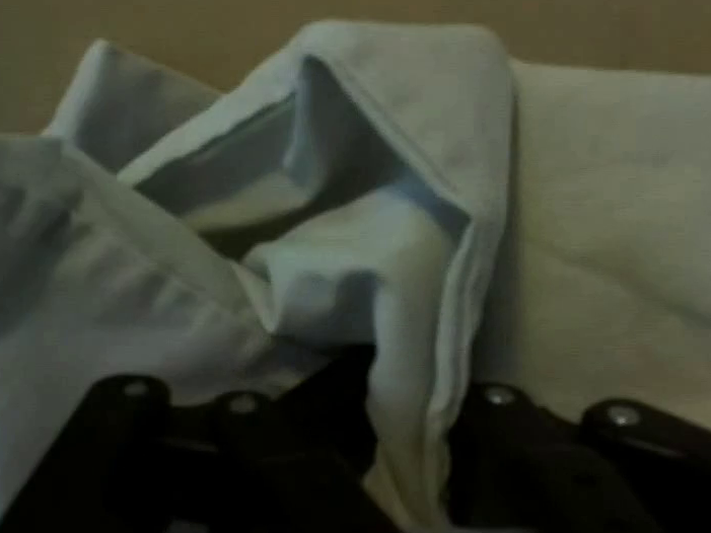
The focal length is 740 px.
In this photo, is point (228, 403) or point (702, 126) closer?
point (228, 403)

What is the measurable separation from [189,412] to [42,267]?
0.047 m

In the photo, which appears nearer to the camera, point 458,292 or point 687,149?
point 458,292

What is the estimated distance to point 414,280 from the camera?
14.1cm

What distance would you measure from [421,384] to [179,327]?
49 mm

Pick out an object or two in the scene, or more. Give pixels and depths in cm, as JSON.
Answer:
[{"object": "towel", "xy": [33, 319], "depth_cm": 14.0}]

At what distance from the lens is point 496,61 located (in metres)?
0.163

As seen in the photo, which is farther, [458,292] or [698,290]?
[698,290]

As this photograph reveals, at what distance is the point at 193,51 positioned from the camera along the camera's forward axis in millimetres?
187

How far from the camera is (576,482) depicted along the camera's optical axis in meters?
0.101

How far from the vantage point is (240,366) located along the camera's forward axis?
0.502 feet

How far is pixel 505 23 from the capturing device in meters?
0.220

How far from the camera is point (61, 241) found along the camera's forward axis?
0.139 m

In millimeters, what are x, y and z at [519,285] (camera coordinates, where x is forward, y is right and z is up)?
(176, 37, -4)

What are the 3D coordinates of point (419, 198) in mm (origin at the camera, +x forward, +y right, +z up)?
(155, 12, 14)

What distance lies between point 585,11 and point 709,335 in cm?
10.4

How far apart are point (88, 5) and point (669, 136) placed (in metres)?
0.138

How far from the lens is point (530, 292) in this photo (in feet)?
0.579
